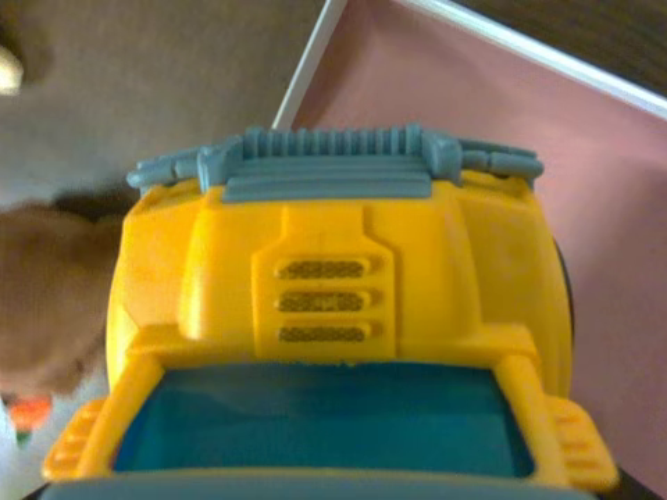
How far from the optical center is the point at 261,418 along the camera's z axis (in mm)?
65

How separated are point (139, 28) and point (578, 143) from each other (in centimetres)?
23.8

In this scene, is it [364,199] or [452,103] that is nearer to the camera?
[364,199]

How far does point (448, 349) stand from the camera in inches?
2.70

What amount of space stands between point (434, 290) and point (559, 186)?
17.9cm

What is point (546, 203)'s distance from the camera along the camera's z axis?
0.219 m

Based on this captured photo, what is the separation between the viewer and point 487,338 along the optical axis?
0.069m

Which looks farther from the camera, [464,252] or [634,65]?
[634,65]

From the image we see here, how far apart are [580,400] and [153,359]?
0.232m

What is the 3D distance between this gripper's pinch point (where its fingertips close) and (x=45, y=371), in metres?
0.208

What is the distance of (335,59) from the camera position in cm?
16.6

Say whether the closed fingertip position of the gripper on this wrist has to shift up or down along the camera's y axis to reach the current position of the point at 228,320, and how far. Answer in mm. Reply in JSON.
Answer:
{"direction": "up", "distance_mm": 24}

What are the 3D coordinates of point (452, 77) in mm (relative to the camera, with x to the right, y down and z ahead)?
(57, -83, 216)

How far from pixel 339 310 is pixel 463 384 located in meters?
0.021

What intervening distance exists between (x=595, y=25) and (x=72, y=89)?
28.0 cm

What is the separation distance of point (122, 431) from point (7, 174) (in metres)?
0.293

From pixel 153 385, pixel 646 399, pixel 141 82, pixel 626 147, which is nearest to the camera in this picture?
pixel 153 385

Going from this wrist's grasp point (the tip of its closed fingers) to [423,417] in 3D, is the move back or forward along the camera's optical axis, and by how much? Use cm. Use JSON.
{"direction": "back", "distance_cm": 3.1}

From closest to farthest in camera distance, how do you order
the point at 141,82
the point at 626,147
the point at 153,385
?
1. the point at 153,385
2. the point at 626,147
3. the point at 141,82

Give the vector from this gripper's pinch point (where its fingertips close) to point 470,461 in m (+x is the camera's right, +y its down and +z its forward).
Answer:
(0.019, -0.007, -0.036)

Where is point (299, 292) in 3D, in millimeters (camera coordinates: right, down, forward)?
(-5, 6, 67)

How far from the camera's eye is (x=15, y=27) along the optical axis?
0.864ft

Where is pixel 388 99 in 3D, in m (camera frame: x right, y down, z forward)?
(0.028, -0.076, 0.226)

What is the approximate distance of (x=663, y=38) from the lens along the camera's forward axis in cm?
19.9

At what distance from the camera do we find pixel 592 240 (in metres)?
0.218

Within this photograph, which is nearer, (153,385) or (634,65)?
(153,385)

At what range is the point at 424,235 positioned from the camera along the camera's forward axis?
0.068m
